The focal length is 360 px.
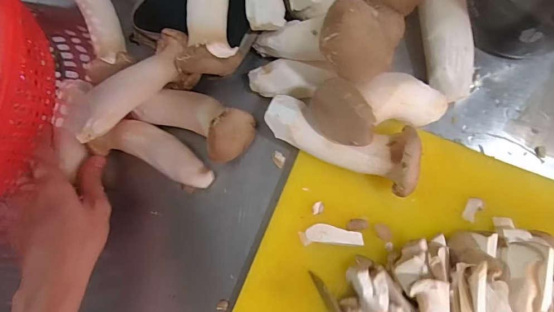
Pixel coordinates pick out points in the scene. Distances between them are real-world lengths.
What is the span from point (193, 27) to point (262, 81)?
0.264 ft

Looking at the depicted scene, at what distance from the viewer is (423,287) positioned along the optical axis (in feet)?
0.90

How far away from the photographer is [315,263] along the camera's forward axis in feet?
1.08

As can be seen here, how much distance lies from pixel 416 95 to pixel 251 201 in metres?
0.19

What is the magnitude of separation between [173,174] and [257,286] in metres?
0.13

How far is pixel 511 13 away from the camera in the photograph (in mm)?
304

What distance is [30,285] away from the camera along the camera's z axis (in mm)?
293

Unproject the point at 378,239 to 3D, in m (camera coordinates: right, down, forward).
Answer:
(0.091, 0.076, 0.323)

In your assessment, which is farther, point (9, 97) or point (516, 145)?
point (516, 145)

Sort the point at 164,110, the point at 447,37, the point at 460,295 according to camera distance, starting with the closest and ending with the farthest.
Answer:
the point at 460,295 → the point at 447,37 → the point at 164,110

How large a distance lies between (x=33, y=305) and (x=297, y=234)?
224mm

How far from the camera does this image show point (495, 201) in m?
0.31

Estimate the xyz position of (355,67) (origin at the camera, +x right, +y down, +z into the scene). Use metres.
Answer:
(0.059, -0.067, 0.269)

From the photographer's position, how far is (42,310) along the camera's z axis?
0.28 m

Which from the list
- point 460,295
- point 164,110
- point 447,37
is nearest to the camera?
point 460,295

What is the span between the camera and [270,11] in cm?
32.2

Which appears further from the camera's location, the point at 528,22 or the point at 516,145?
the point at 516,145

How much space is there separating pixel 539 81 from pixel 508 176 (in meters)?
0.10

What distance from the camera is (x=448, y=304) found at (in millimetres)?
278

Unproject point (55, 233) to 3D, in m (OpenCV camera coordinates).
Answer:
(-0.184, 0.064, 0.296)

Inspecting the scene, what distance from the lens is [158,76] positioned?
344 mm

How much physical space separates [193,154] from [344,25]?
0.19 meters

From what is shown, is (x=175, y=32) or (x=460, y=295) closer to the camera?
(x=460, y=295)
